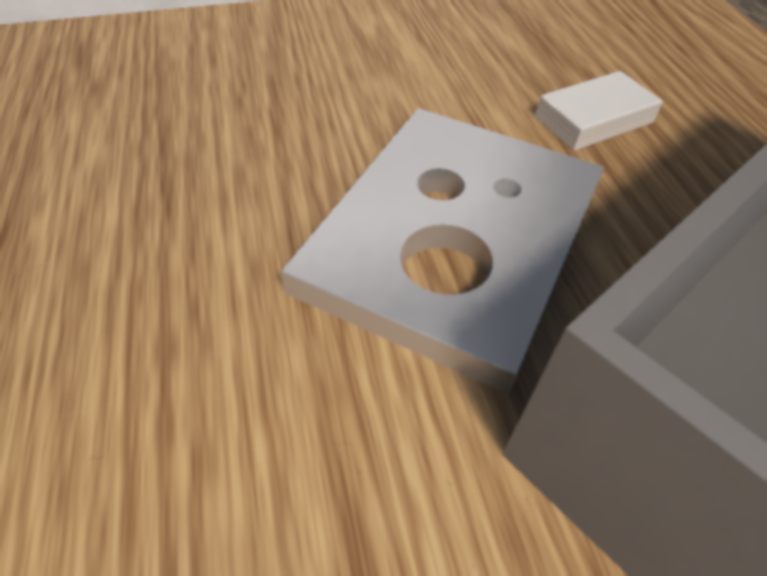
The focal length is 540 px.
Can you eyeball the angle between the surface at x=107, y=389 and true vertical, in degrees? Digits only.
90
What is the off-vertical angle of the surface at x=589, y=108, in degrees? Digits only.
90
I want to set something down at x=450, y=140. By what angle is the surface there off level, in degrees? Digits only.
0
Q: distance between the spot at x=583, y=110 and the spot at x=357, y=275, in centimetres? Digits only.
17
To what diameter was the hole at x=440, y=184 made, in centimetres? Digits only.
2
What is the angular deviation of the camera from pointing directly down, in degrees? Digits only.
38
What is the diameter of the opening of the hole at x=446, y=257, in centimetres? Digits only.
4
